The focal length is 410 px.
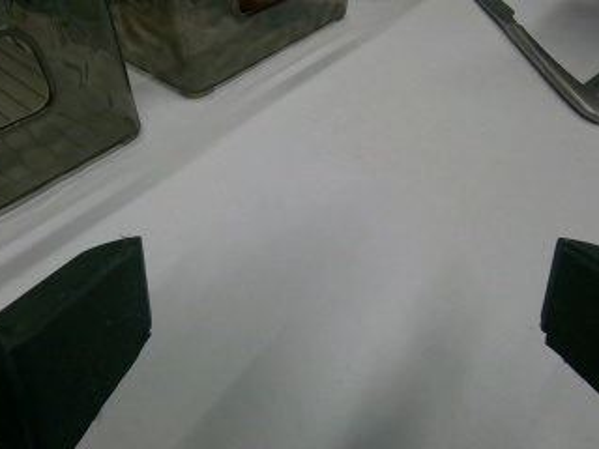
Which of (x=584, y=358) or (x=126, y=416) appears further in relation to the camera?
(x=126, y=416)

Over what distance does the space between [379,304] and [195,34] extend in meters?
0.151

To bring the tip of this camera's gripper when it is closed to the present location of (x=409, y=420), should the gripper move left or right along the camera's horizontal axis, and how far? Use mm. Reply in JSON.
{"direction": "right", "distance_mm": 22}

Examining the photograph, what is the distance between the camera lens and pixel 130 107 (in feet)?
0.607

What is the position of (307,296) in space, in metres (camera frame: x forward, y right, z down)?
(0.149, 0.003, 0.026)

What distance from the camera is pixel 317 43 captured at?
266mm

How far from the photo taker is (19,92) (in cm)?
20.4

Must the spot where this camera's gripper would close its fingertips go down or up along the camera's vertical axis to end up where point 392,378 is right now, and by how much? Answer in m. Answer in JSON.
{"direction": "down", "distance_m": 0.043}

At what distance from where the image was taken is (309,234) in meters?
0.167

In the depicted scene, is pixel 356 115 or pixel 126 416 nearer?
pixel 126 416

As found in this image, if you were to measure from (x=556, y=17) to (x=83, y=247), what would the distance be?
0.373 meters

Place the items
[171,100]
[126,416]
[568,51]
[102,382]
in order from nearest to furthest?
[102,382], [126,416], [171,100], [568,51]

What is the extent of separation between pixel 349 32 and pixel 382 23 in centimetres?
3.2

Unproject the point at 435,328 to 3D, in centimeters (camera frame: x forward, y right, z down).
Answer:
(14.4, 4.9, 3.7)

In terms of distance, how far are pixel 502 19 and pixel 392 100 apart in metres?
0.146

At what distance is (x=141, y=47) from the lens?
8.52 inches

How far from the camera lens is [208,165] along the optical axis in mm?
189

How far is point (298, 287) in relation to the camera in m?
0.151

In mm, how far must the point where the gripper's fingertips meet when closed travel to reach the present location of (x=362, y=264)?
49

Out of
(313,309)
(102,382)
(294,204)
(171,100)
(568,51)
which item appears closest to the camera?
(102,382)

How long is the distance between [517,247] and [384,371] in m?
0.083

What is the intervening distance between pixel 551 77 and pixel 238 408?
26.3cm

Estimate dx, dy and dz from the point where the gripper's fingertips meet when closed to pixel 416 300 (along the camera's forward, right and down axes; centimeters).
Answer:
(3.7, 3.1, 2.1)

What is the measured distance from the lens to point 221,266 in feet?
0.508

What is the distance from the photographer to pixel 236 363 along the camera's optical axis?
13.2cm

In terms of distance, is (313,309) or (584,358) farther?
(313,309)

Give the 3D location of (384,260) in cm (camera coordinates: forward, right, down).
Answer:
(16.1, 3.4, 1.5)
